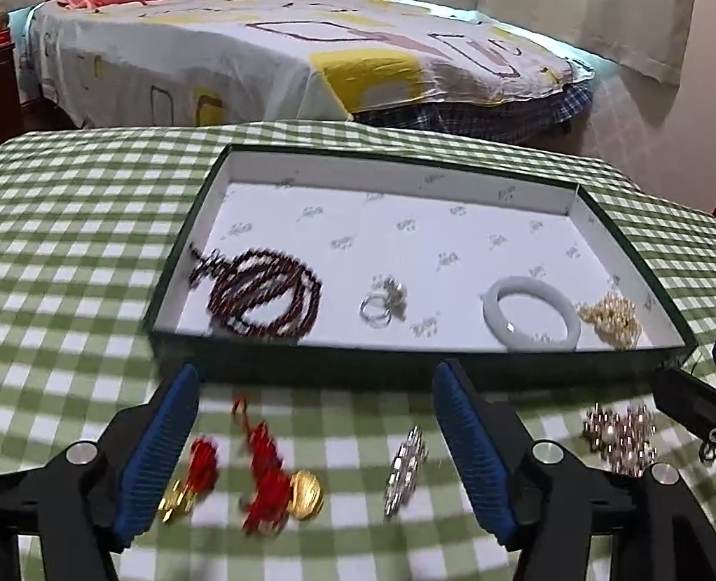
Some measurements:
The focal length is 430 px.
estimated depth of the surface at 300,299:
0.244 m
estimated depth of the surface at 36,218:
0.279 m
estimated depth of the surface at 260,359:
0.191 m
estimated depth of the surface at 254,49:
0.531 m
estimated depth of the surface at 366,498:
0.171 m
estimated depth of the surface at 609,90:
1.378 m
